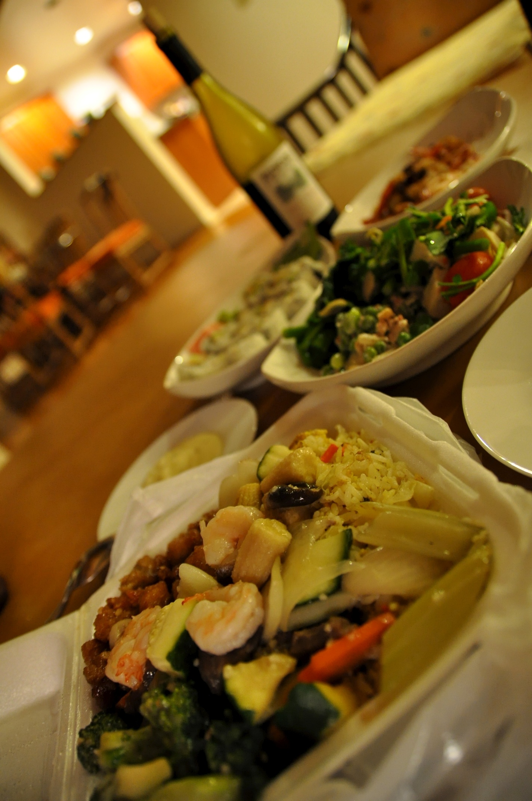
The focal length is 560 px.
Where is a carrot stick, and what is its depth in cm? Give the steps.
Location: (345, 650)
Opposite edges: (300, 681), (393, 617)
Span in the image = sqrt((393 - 300)**2 + (681 - 617)**2) = 113 px
Actual span ~ 4.3 cm
Distance from the camera = focal length * actual span / span in the image = 560 * 4.3 / 113 = 21.3 cm
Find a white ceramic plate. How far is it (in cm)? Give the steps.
Location: (460, 121)
Opposite edges: (333, 235), (513, 99)
Span in the image = sqrt((513 - 333)**2 + (235 - 99)**2) = 226 px
Actual span ~ 19.6 cm
Distance from the camera = focal length * actual span / span in the image = 560 * 19.6 / 226 = 48.6 cm
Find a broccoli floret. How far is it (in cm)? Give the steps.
Location: (176, 723)
Opposite edges: (164, 685), (192, 774)
Span in the image = sqrt((192 - 164)**2 + (774 - 685)**2) = 93 px
Actual span ~ 3.6 cm
Distance from the camera = focal length * actual span / span in the image = 560 * 3.6 / 93 = 21.7 cm
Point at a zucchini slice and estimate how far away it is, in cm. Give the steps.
Location: (312, 568)
Opposite edges: (280, 625), (340, 529)
Span in the image = sqrt((340 - 280)**2 + (625 - 529)**2) = 113 px
Actual span ~ 4.7 cm
Distance from the camera = focal length * actual span / span in the image = 560 * 4.7 / 113 = 23.3 cm
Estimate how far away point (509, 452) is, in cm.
24.6
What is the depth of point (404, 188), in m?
0.483
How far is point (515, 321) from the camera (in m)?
0.290
